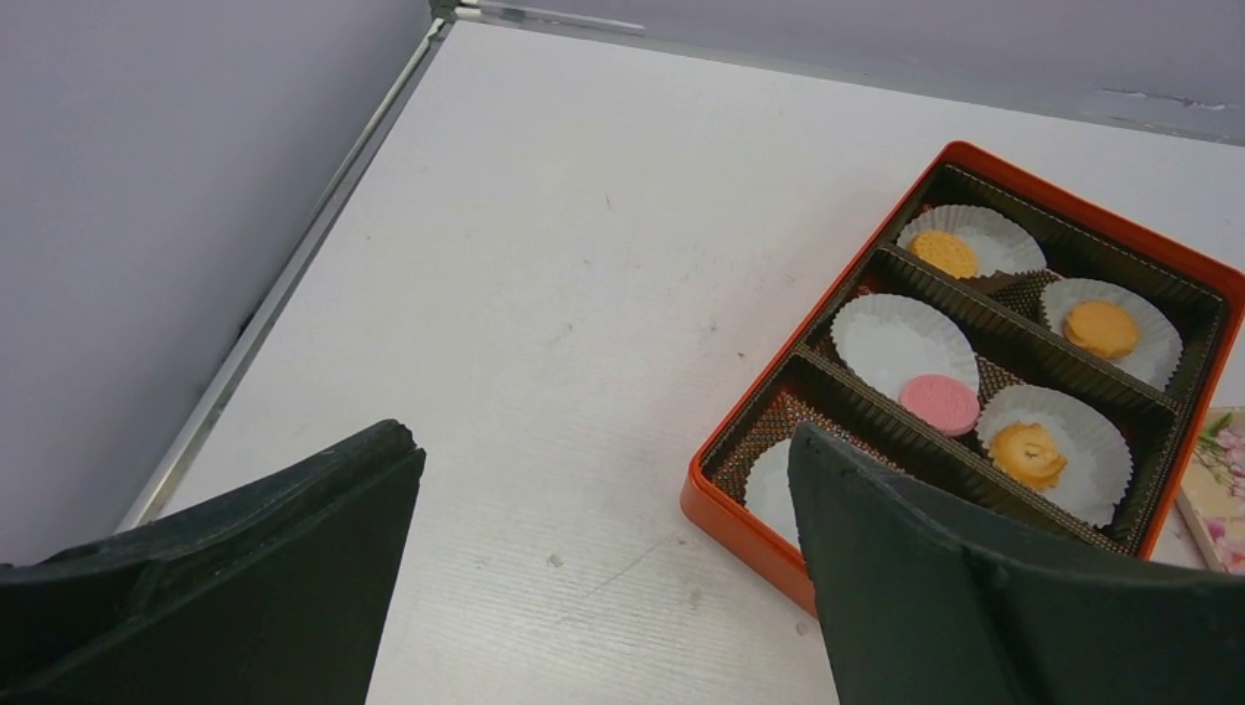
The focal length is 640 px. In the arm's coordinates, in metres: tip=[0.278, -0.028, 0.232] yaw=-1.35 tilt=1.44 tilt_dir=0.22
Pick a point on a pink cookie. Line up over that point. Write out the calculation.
Pink cookie: at (935, 397)
Spot straight below the gripper: (597, 610)
Gap right in the image ≈ 0.203 m
Gap up in the image ≈ 0.123 m
Image right, in the arm's axes = (cos(yaw), sin(yaw)) = (cos(-1.35), sin(-1.35)) = (0.219, -0.976)
Image up, in the arm's axes = (-sin(yaw), cos(yaw)) = (0.976, 0.219)
Move = gap right × image right + gap up × image up = 0.203 × (0.219, -0.976) + 0.123 × (0.976, 0.219) = (0.165, -0.171) m
New position = tip + move = (0.278, -0.028) + (0.165, -0.171) = (0.443, -0.199) m
Length of the move = √(0.165² + (-0.171)²) = 0.238 m
Already lined up (within 0.02 m)? 0.238 ≥ 0.02, so no
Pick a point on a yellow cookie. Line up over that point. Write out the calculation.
Yellow cookie: at (935, 246)
Spot straight below the gripper: (597, 610)
Gap right in the image ≈ 0.230 m
Gap up in the image ≈ 0.240 m
Image right, in the arm's axes = (cos(yaw), sin(yaw)) = (cos(-1.35), sin(-1.35)) = (0.219, -0.976)
Image up, in the arm's axes = (-sin(yaw), cos(yaw)) = (0.976, 0.219)
Move = gap right × image right + gap up × image up = 0.230 × (0.219, -0.976) + 0.240 × (0.976, 0.219) = (0.285, -0.172) m
New position = tip + move = (0.278, -0.028) + (0.285, -0.172) = (0.563, -0.200) m
Length of the move = √(0.285² + (-0.172)²) = 0.333 m
Already lined up (within 0.02 m)? 0.333 ≥ 0.02, so no
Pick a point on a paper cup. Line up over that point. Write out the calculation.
Paper cup: at (1095, 476)
Spot straight below the gripper: (597, 610)
Gap right in the image ≈ 0.287 m
Gap up in the image ≈ 0.074 m
Image right, in the arm's axes = (cos(yaw), sin(yaw)) = (cos(-1.35), sin(-1.35)) = (0.219, -0.976)
Image up, in the arm's axes = (-sin(yaw), cos(yaw)) = (0.976, 0.219)
Move = gap right × image right + gap up × image up = 0.287 × (0.219, -0.976) + 0.074 × (0.976, 0.219) = (0.135, -0.264) m
New position = tip + move = (0.278, -0.028) + (0.135, -0.264) = (0.413, -0.292) m
Length of the move = √(0.135² + (-0.264)²) = 0.297 m
Already lined up (within 0.02 m)? 0.297 ≥ 0.02, so no
